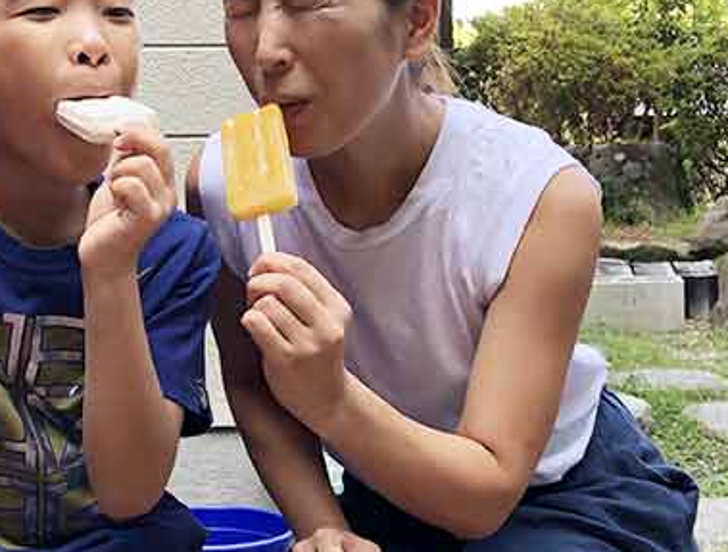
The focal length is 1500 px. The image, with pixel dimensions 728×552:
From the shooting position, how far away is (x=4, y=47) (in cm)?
132

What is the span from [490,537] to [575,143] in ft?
12.0

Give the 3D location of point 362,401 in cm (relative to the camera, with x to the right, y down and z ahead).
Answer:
(0, 10, 126)

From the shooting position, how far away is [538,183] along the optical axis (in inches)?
56.5

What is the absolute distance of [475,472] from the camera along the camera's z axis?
132cm

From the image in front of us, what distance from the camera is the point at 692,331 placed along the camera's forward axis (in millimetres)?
5495

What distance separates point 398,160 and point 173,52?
1.48 m

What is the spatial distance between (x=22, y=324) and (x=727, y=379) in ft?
13.4

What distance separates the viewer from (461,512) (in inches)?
52.5

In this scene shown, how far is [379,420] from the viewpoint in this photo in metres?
1.27

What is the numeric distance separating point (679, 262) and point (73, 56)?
4391 millimetres

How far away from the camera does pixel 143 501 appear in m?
1.33

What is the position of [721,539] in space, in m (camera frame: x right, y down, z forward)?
(0.89, 0.66, 3.79)

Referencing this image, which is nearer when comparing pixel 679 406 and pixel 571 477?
pixel 571 477

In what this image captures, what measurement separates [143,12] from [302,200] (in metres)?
1.46

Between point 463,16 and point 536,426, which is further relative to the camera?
point 463,16

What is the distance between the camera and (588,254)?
1435mm

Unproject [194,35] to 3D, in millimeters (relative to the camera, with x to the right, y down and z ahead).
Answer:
(-328, -466, 2878)

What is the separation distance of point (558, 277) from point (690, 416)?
3.45m

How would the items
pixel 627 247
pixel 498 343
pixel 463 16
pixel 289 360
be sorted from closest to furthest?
pixel 289 360 < pixel 498 343 < pixel 463 16 < pixel 627 247

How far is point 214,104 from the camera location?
2903mm

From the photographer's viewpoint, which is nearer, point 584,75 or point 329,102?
point 329,102

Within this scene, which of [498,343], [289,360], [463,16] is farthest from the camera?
[463,16]
